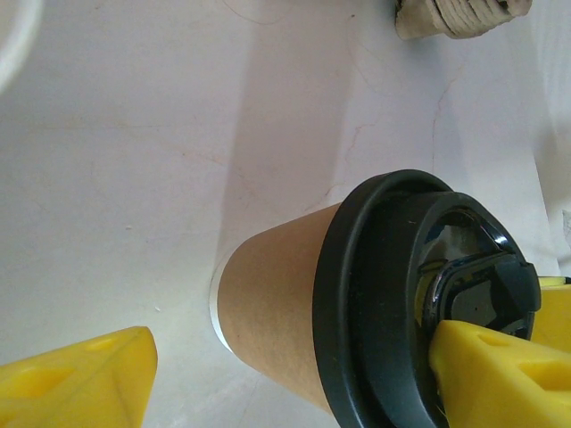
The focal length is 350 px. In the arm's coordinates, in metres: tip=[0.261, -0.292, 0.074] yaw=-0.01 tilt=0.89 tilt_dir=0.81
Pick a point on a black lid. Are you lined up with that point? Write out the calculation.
Black lid: pixel (375, 304)
Where the gripper would land if lowered straight down: (291, 344)
Gap right in the picture ≈ 0.009 m
Gap up in the picture ≈ 0.011 m
Picture right, in the arm's axes = (cos(yaw), sin(yaw)) = (cos(-0.01), sin(-0.01)) = (1.000, -0.010)
Picture up, in the arm's axes = (-sin(yaw), cos(yaw)) = (0.010, 1.000)
Move = gap right × picture right + gap up × picture up = 0.009 × (1.000, -0.010) + 0.011 × (0.010, 1.000) = (0.009, 0.011) m
Goal = tip + move = (0.261, -0.292) + (0.009, 0.011) = (0.270, -0.281) m
Distance to move = √(0.009² + 0.011²) = 0.014 m
Lined up (within 0.02 m)? 0.014 < 0.02, so yes
